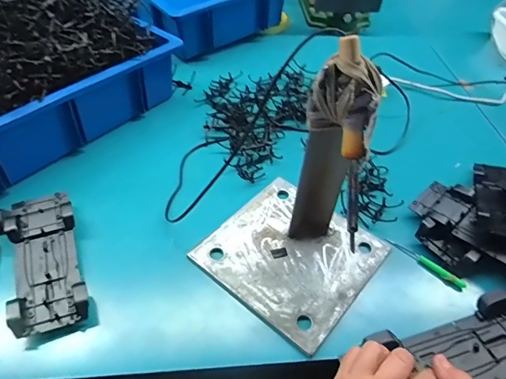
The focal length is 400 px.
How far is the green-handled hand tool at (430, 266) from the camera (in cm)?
53.6
